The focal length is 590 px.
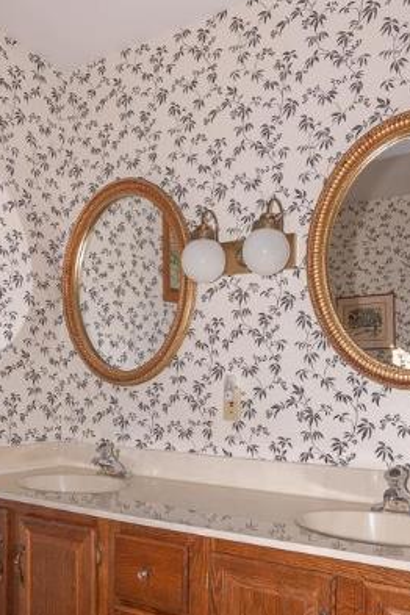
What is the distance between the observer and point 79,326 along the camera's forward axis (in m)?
2.64

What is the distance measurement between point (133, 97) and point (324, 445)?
1664 millimetres

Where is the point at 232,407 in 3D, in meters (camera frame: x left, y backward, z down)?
(-0.10, -2.16, 0.38)

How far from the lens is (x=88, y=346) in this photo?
260 cm

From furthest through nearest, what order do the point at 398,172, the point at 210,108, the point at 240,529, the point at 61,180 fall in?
the point at 61,180 → the point at 210,108 → the point at 398,172 → the point at 240,529

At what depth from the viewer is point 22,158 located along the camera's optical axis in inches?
106

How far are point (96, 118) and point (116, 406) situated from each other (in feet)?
4.21

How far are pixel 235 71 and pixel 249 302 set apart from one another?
2.86 feet

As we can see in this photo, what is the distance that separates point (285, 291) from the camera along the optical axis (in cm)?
212

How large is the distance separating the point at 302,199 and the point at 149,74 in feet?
3.12

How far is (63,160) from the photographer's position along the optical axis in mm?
2870

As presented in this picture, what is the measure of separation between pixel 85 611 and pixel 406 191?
1.66 m

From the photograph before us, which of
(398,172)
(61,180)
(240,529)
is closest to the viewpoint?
(240,529)

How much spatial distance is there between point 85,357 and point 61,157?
0.95 meters

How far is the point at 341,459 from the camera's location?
1904 millimetres

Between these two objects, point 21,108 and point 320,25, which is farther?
point 21,108

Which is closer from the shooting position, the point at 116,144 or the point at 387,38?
the point at 387,38

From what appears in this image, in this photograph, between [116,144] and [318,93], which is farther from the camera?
[116,144]

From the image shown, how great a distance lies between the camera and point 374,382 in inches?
74.2

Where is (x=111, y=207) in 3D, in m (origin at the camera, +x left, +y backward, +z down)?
(0.41, -2.68, -0.42)

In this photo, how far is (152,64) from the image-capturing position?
2.63 m

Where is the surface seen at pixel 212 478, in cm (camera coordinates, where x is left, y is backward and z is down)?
(-3, -216, 65)

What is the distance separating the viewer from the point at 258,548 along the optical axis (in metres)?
1.45
